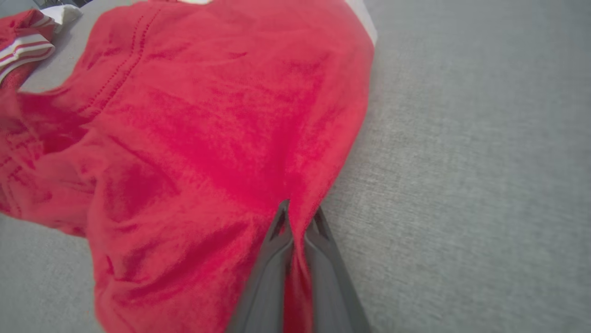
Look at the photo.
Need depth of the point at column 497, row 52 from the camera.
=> approx. 12.2 cm
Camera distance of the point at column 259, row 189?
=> approx. 11.3 cm
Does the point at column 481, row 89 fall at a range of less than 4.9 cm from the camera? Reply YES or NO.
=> NO
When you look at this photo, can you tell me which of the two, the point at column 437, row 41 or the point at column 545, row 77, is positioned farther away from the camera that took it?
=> the point at column 437, row 41
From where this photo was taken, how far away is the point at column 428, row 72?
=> approx. 12.8 cm
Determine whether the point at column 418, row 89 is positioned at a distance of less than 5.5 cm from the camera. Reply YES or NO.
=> NO
